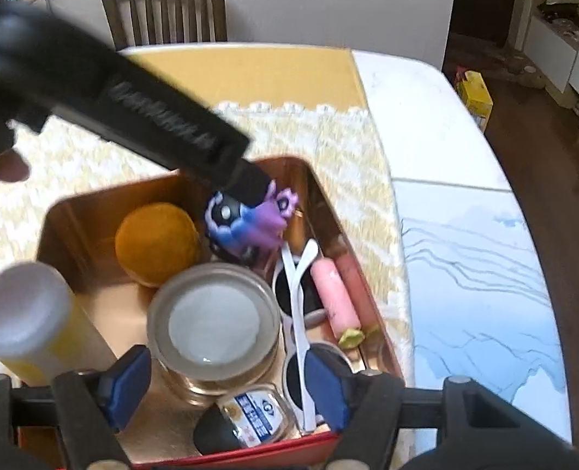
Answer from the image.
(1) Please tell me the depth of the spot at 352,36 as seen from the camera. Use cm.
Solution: 116.3 cm.
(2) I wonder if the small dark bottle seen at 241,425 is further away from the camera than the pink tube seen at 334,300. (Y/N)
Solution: N.
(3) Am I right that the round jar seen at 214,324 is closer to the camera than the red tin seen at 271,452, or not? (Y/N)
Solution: N.
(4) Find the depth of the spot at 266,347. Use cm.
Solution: 21.2 cm.
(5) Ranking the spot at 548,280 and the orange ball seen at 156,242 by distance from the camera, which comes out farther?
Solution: The spot at 548,280.
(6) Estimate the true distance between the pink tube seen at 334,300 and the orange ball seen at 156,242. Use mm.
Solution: 110 mm.
